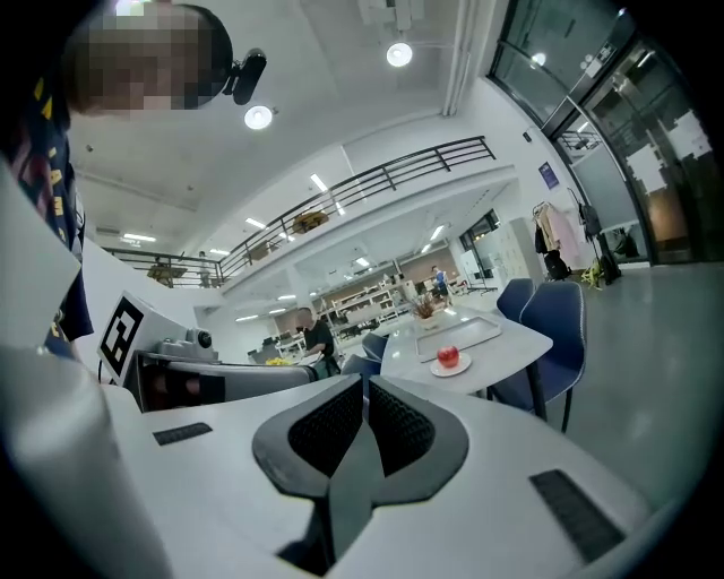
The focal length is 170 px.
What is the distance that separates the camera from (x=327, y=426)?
73mm

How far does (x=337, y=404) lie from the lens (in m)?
0.08

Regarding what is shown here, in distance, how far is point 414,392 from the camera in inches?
3.05

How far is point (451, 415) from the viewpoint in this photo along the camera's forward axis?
5.5 cm

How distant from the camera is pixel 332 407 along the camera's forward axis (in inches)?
2.99

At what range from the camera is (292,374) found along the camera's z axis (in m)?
0.09

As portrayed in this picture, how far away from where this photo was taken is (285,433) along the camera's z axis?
0.05 meters

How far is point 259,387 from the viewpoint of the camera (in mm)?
84

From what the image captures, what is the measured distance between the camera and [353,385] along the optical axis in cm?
9.2
